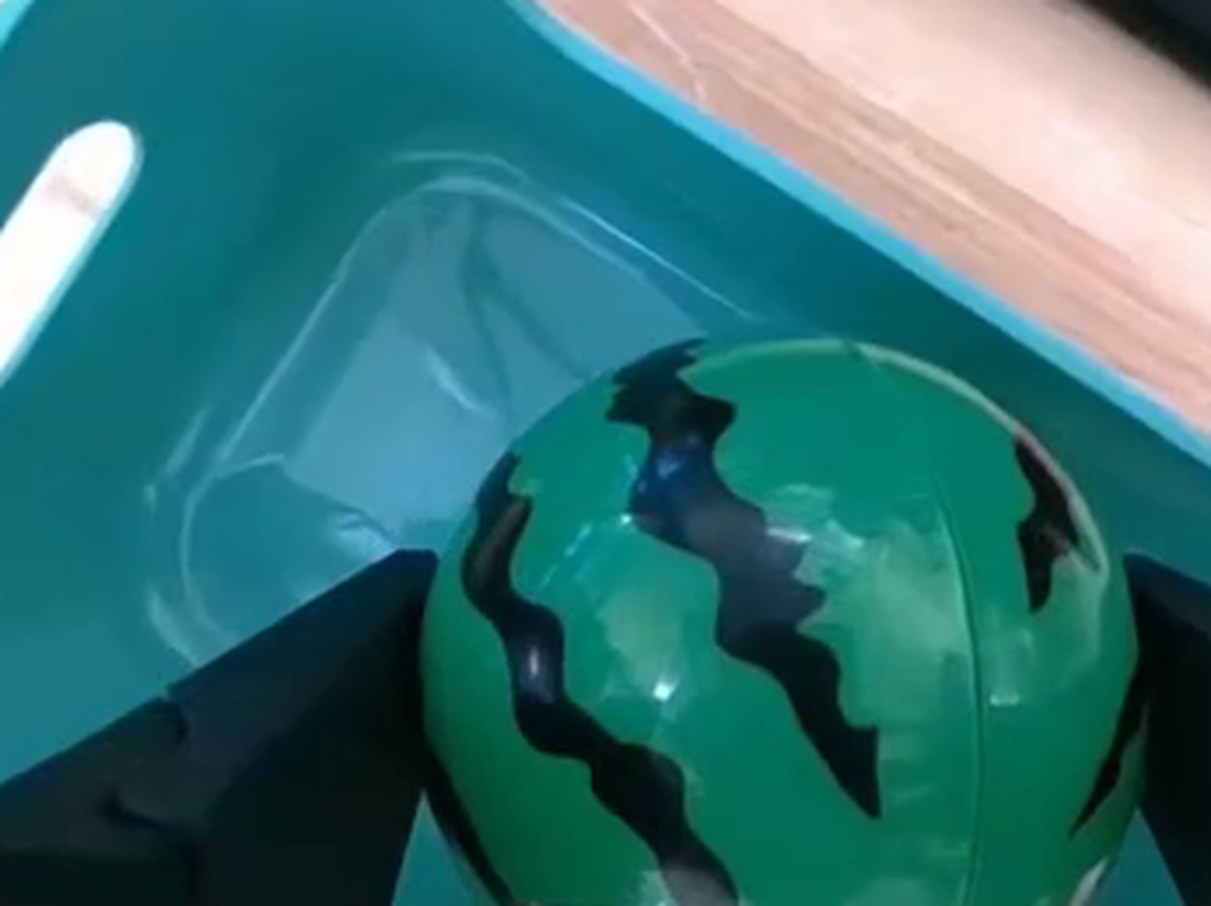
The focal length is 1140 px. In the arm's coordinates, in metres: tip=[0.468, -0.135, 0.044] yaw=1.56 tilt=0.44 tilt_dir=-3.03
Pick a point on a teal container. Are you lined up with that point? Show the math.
Teal container: at (439, 215)
Going straight down, the gripper lands at: (789, 617)
Gap right in the picture ≈ -0.046 m
Gap up in the picture ≈ 0.051 m
Picture right, in the arm's axes = (cos(yaw), sin(yaw)) = (cos(1.56), sin(1.56)) = (0.011, 1.000)
Picture up, in the arm's axes = (-sin(yaw), cos(yaw)) = (-1.000, 0.011)
Move = gap right × picture right + gap up × picture up = -0.046 × (0.011, 1.000) + 0.051 × (-1.000, 0.011) = (-0.052, -0.045) m
New position = tip + move = (0.468, -0.135) + (-0.052, -0.045) = (0.416, -0.180) m
Length of the move = √((-0.052)² + (-0.045)²) = 0.069 m
Lined up (within 0.02 m)? 0.069 ≥ 0.02, so no
